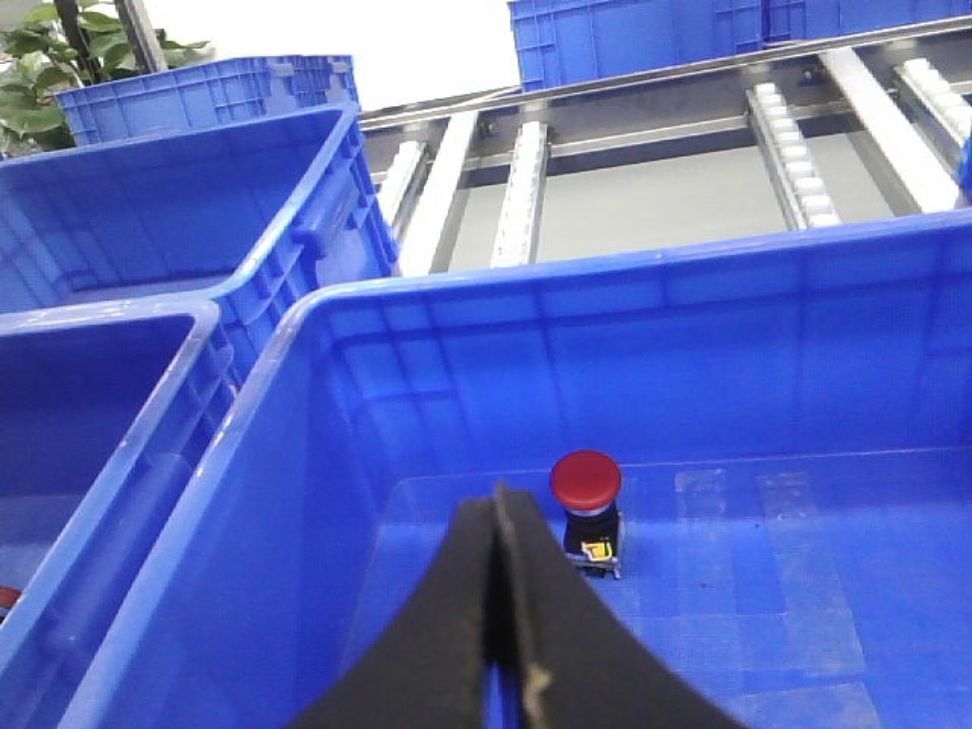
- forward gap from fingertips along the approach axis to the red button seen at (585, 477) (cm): 25.5
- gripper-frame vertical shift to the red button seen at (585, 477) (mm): down: 136
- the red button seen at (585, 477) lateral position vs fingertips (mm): right: 51
